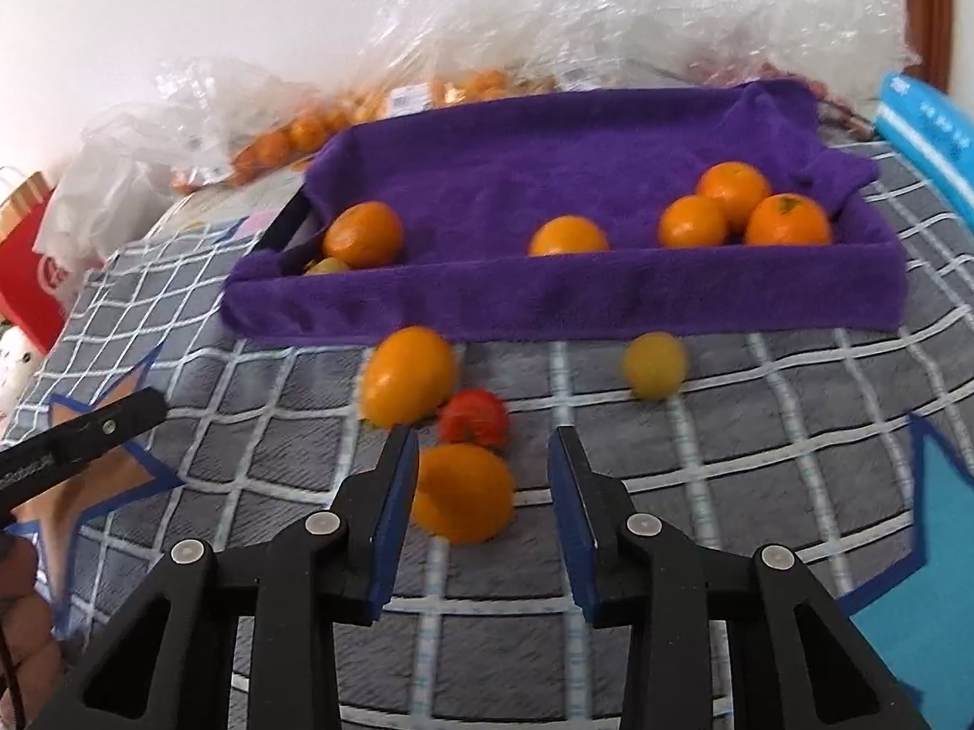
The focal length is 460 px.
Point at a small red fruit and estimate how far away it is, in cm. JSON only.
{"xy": [475, 416], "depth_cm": 14.5}
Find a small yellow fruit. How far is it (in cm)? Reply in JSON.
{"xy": [656, 365], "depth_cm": 14.8}
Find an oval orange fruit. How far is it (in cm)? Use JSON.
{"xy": [409, 374], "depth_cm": 15.6}
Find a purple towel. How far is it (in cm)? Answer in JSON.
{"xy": [623, 308], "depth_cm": 16.9}
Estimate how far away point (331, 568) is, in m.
0.066
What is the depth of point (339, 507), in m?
0.080
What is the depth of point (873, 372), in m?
0.135
